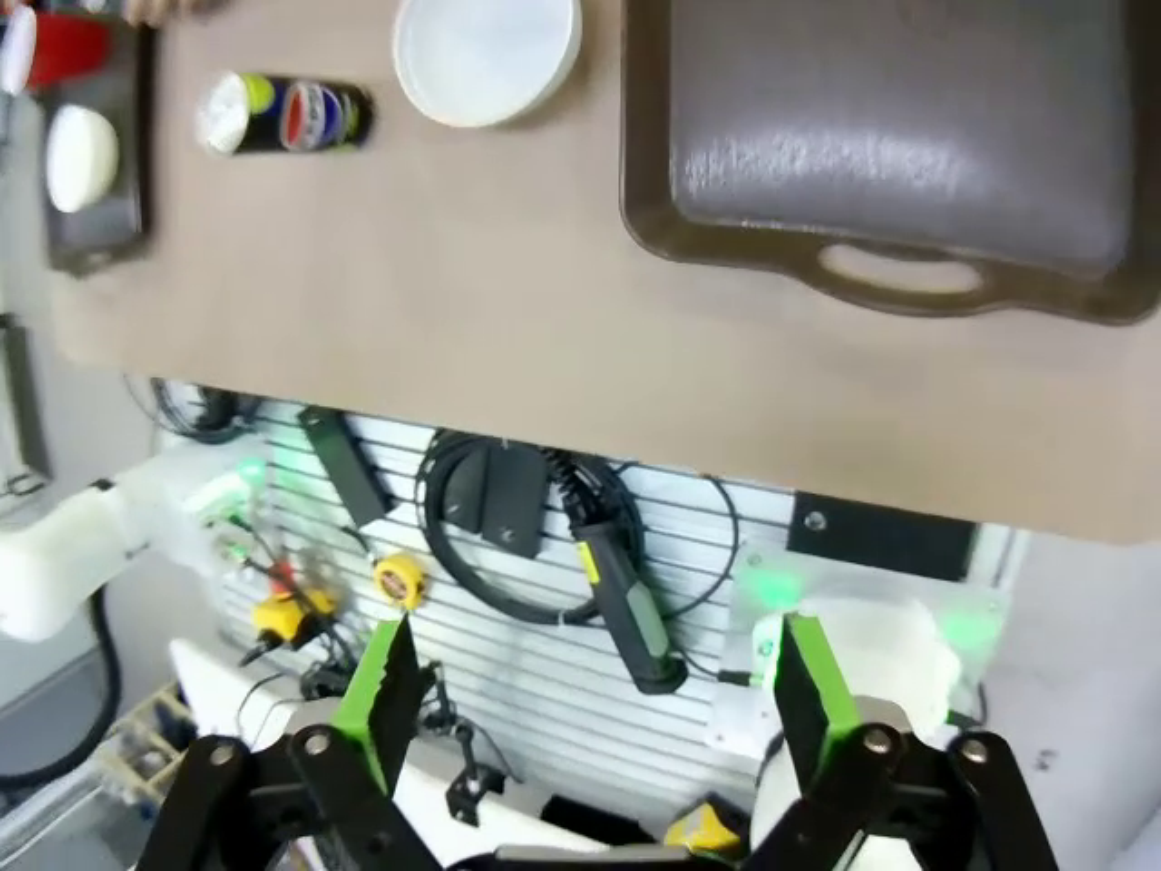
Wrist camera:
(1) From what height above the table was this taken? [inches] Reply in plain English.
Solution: It's 13.8 in up.
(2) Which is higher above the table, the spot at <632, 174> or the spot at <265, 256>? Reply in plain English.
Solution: It's the spot at <632, 174>.
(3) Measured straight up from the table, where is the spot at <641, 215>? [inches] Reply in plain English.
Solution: Its height is 0.8 in.
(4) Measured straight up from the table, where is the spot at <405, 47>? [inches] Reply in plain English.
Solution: It's 1.6 in up.
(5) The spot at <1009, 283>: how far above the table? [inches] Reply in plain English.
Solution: Its height is 0.6 in.
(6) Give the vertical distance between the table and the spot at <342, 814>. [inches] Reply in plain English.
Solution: Its height is 12.4 in.
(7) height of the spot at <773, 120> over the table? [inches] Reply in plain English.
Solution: It's 0.0 in up.
